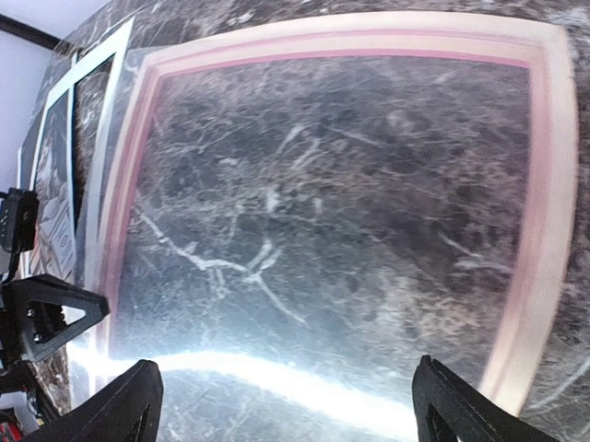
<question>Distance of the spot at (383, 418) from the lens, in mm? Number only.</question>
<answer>146</answer>
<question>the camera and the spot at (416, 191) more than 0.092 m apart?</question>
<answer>Yep</answer>
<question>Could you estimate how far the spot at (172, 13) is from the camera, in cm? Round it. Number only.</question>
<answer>28</answer>
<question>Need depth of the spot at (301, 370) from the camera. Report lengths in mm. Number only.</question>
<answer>173</answer>
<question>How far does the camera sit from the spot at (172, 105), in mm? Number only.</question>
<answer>255</answer>
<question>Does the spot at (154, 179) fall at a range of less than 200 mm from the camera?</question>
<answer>Nope</answer>
